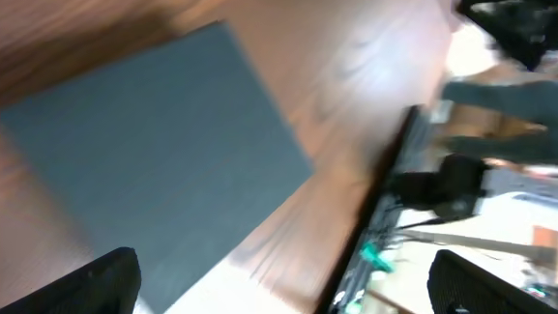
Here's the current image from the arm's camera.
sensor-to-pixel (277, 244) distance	427 millimeters.
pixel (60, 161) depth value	219 millimeters.
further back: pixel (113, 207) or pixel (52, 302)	Pixel (113, 207).
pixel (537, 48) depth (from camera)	227 millimeters.
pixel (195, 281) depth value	271 millimeters.
